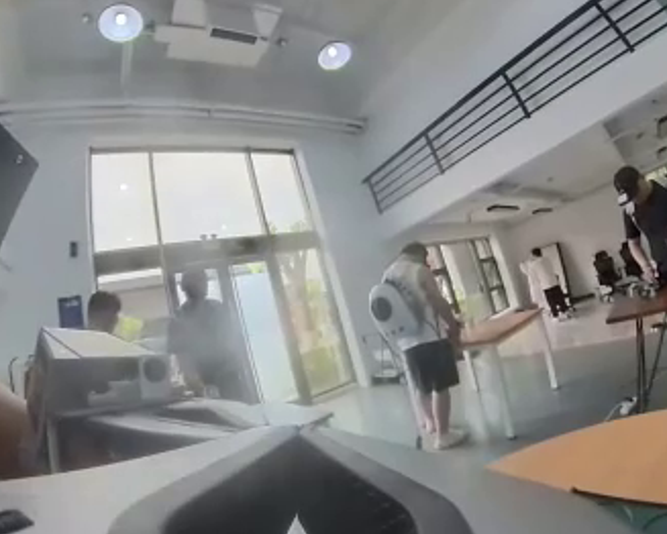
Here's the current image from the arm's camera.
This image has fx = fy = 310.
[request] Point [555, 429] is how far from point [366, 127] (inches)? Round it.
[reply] 255 inches
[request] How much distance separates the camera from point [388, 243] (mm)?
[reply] 6609 millimeters
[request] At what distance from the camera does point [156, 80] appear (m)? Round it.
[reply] 4.30 meters
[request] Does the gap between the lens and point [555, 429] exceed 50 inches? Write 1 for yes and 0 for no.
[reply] 1
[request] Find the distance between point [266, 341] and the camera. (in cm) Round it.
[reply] 496 centimeters
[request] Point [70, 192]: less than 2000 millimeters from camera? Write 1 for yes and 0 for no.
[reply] 0
